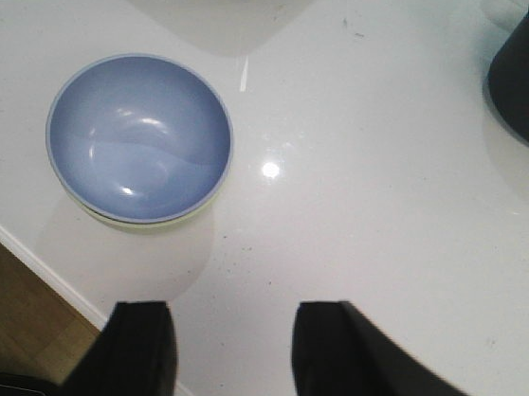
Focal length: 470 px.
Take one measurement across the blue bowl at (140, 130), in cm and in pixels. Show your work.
True size ≈ 13.3 cm
Edge pixels: (46, 139), (230, 139)
Size in pixels = 230 - 46 = 184 px
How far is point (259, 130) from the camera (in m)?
0.443
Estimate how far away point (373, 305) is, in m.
0.375
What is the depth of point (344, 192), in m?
0.419
